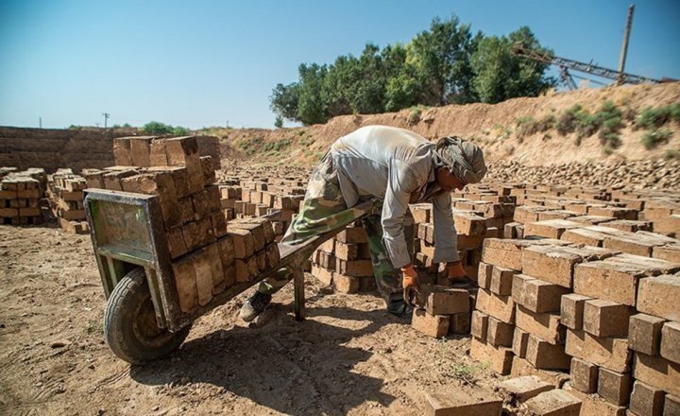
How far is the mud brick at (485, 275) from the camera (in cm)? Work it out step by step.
Endpoints: (486, 263), (483, 288)
Actual size ~ 19.7 cm
Apparent size = sqrt((486 - 483)**2 + (288 - 263)**2) = 25 px
Focal length ~ 390 px
Distance from the camera = focal length * actual size / apparent size = 390 * 19.7 / 25 = 307.3 cm
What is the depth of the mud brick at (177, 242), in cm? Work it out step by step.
Endpoints: (171, 228), (180, 256)
Actual size ~ 19.9 cm
Apparent size = sqrt((180 - 171)**2 + (256 - 228)**2) = 29 px
Distance from the camera = focal length * actual size / apparent size = 390 * 19.9 / 29 = 267.6 cm
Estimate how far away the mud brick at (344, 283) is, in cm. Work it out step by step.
Endpoints: (332, 281), (358, 287)
Actual size ~ 31.5 cm
Apparent size = sqrt((358 - 332)**2 + (287 - 281)**2) = 27 px
Distance from the camera = focal length * actual size / apparent size = 390 * 31.5 / 27 = 455.0 cm
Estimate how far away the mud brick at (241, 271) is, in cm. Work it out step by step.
Endpoints: (242, 259), (243, 282)
Actual size ~ 18.5 cm
Apparent size = sqrt((243 - 242)**2 + (282 - 259)**2) = 23 px
Distance from the camera = focal length * actual size / apparent size = 390 * 18.5 / 23 = 313.7 cm
